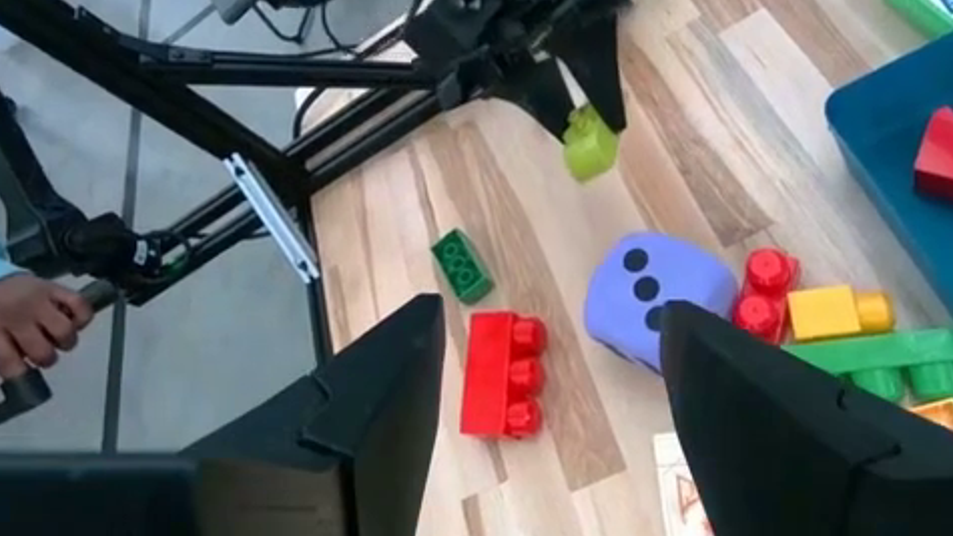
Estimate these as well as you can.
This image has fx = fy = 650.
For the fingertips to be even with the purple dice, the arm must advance 287mm.
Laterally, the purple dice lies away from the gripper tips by 95mm to the right.
